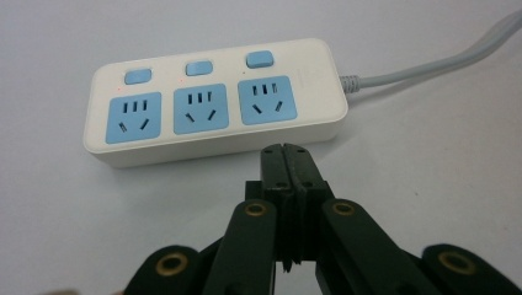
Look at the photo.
Prompt: Planning a pinch grasp: is the power strip narrower than the 5 cm finger gap?
Response: no

Prompt: Could you tell me how long the power strip is in the real world, in centimetres? Digits only.
Response: 16

